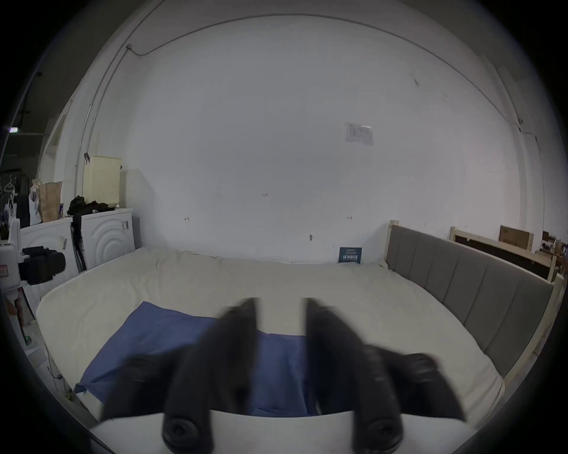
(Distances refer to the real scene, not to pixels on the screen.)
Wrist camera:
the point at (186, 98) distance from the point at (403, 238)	2.04 meters
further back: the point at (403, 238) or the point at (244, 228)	the point at (244, 228)
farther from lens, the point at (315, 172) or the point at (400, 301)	the point at (315, 172)
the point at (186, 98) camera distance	1.04 meters
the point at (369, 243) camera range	1.17 meters
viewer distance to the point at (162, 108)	1.06 meters
